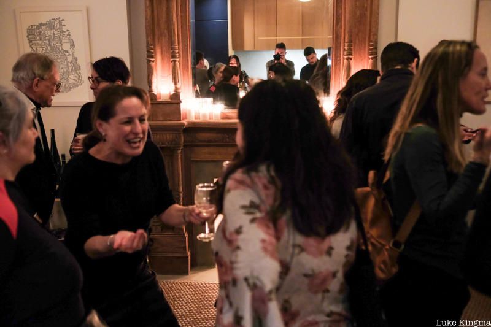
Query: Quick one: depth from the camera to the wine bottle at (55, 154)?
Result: 3.57 metres
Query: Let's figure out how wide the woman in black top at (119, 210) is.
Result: 0.43 metres
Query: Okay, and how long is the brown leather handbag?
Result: 0.32 metres
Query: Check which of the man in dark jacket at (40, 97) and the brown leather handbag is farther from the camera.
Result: the man in dark jacket
